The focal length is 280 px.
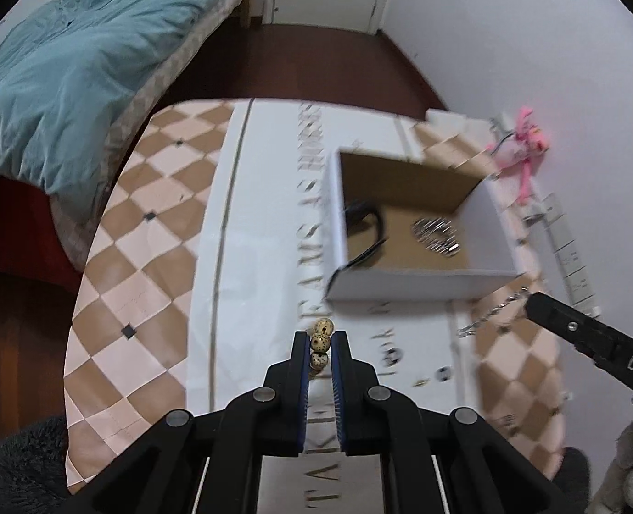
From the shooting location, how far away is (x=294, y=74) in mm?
1230

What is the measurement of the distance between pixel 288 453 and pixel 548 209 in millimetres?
993

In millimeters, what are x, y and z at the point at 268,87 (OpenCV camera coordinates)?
(-224, -796, 1139)

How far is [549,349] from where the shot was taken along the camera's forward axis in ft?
0.838

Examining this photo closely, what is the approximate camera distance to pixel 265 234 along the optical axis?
26.9 cm

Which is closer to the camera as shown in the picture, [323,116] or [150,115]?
[323,116]

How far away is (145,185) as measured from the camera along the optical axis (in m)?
0.276

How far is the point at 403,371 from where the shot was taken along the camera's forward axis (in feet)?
0.747

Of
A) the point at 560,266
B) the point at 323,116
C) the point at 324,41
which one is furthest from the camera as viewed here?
the point at 324,41

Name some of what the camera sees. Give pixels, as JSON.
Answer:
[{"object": "wooden bead bracelet", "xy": [321, 343]}, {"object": "small ring", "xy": [442, 372]}, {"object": "blue duvet", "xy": [54, 74]}]

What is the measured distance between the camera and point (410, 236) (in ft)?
0.960

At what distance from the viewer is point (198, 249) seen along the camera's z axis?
0.824 ft

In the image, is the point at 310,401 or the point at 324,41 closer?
the point at 310,401

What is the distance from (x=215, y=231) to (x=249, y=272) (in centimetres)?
5.6

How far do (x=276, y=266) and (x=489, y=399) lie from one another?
25.6 cm

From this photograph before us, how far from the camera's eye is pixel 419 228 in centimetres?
29.9

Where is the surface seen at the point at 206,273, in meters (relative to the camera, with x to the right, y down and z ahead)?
(-0.099, 0.014, 0.242)

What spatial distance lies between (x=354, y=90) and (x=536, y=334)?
52.87 inches
